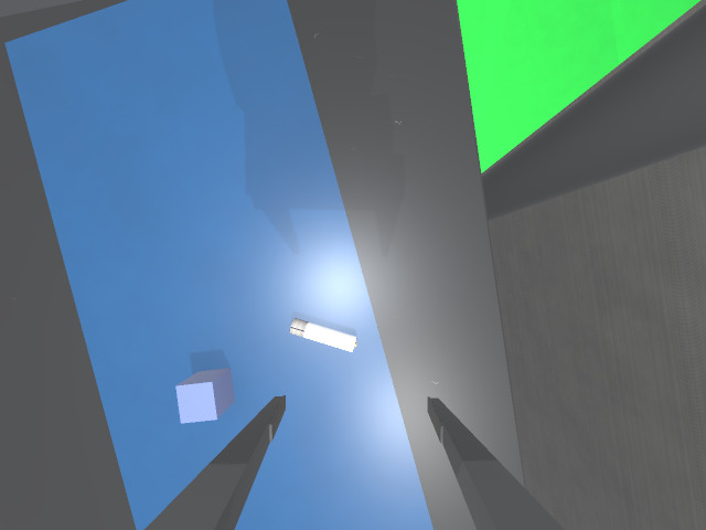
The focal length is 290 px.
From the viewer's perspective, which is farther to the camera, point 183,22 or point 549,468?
point 549,468

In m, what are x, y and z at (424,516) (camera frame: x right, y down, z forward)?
(0.048, 0.171, 0.196)

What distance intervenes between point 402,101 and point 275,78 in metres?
0.089

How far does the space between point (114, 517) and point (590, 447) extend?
2.546ft

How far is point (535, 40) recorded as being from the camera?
1.058 m

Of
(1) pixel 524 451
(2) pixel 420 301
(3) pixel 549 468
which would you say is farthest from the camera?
(1) pixel 524 451

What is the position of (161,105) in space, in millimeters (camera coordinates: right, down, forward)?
(-135, -113, 203)

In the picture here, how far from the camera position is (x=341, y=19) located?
0.644 ft

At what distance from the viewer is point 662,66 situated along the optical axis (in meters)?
0.197

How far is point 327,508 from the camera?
19.9 cm

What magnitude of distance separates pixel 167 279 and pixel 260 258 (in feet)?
0.228

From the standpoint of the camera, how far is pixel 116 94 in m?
0.205

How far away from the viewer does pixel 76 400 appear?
0.209 metres

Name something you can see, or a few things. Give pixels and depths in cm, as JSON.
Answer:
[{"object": "battery", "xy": [323, 335], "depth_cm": 18.8}, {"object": "cube", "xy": [205, 395], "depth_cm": 17.9}]

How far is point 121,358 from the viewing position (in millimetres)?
206

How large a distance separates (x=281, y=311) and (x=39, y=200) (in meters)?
0.196

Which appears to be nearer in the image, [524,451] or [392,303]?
[392,303]

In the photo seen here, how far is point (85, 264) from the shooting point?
20.7 centimetres
